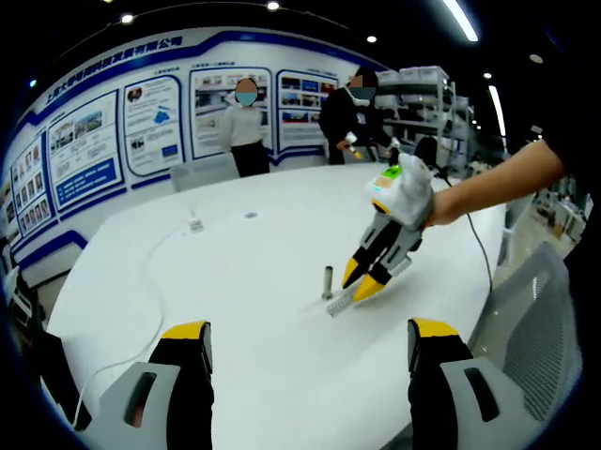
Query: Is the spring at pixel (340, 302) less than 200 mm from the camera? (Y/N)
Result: N
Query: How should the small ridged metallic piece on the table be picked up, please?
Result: Gently, gripping across its sides.
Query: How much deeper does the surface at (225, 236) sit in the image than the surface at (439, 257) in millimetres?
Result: It's 102 mm deeper.
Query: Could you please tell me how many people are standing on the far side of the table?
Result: Two people are standing on the far side of the table.
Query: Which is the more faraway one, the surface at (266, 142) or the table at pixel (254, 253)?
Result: The surface at (266, 142) is the farther one.
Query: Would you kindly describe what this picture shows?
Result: A person's arm reaches over a white table with a yellow-tipped gripper near small metallic parts, while two people stand in front of a wall of blue and white display panels.
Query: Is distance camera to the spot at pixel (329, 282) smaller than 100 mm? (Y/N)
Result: N
